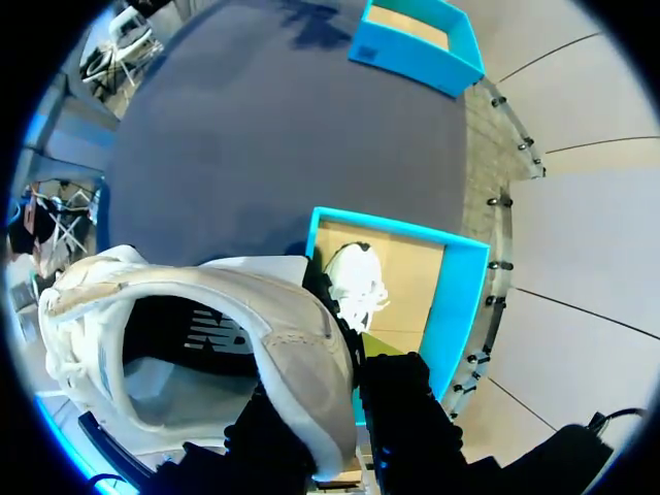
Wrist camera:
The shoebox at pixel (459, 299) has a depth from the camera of 37.5 cm.
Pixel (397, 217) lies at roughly 43.3 cm from the camera.
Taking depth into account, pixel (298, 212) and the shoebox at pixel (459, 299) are 35.3 cm apart.
